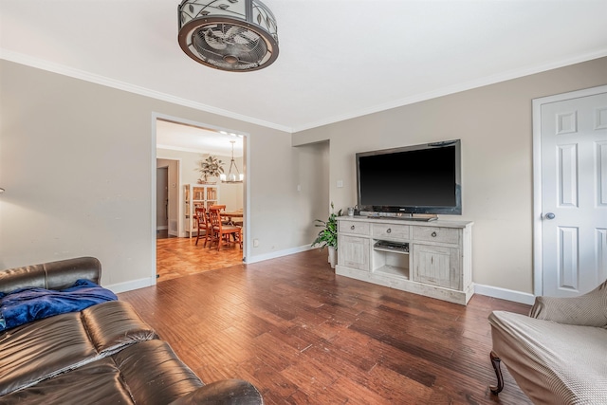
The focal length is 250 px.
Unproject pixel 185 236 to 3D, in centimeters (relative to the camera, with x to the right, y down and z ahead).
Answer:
(-350, 101, 728)

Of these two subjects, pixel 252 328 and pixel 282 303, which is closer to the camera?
pixel 252 328

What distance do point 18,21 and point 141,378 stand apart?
2.85m

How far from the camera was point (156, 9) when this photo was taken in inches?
70.2

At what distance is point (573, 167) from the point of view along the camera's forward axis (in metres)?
2.39

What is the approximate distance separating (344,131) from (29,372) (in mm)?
4066

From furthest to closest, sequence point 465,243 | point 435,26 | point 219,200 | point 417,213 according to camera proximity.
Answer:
point 219,200 → point 417,213 → point 465,243 → point 435,26

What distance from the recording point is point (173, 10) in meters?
1.81

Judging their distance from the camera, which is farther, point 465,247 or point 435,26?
point 465,247

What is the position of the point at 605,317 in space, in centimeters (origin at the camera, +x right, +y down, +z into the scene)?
(168, 64, 137)

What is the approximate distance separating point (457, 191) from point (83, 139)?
14.1ft

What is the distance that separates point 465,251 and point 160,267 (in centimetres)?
433

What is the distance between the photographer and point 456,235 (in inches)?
104

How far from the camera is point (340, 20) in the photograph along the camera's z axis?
1.92 meters

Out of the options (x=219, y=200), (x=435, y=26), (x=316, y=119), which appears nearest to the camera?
(x=435, y=26)

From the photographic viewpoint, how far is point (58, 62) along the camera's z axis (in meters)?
2.51

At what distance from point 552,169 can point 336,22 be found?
101 inches

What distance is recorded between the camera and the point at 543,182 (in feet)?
8.28

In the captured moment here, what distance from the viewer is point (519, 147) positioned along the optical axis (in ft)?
8.69

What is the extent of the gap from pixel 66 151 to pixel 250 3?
262 cm

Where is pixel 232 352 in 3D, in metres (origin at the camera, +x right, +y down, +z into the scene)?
(-0.53, 1.11, 1.83)

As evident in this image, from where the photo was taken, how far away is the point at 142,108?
3152mm

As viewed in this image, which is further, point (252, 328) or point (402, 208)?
point (402, 208)
